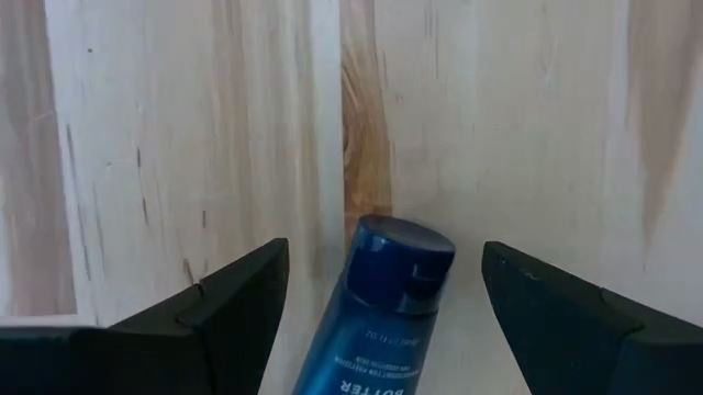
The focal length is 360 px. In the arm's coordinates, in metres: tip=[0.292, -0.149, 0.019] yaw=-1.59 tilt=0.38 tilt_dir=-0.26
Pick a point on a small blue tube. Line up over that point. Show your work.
Small blue tube: at (379, 307)
Spot straight below the gripper: (386, 262)
Error right in the image ≈ -0.004 m
Error up in the image ≈ -0.011 m
Image right, in the arm's axes = (cos(yaw), sin(yaw)) = (cos(-1.59), sin(-1.59)) = (-0.019, -1.000)
Image up, in the arm's axes = (-sin(yaw), cos(yaw)) = (1.000, -0.019)
Move = error right × image right + error up × image up = -0.004 × (-0.019, -1.000) + (-0.011) × (1.000, -0.019) = (-0.011, 0.004) m
Target = tip + move = (0.292, -0.149) + (-0.011, 0.004) = (0.281, -0.145) m
Length of the move = √((-0.011)² + 0.004²) = 0.012 m
Lined up before the move (within 0.02 m)? 0.012 < 0.02, so yes
